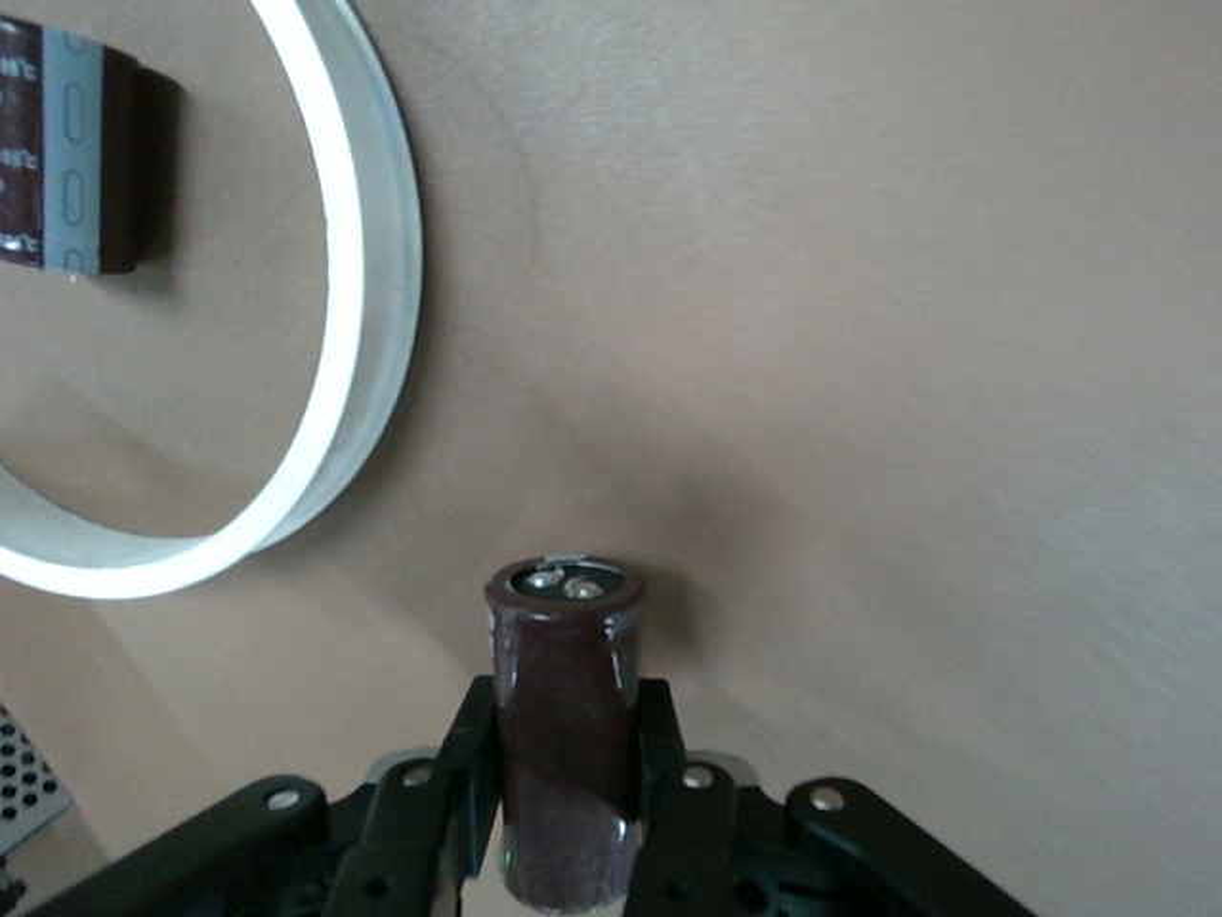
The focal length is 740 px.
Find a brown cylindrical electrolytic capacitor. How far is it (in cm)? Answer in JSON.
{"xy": [566, 610], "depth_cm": 12.8}
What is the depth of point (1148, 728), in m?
0.146
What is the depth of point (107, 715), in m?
0.209
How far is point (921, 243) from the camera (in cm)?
13.5
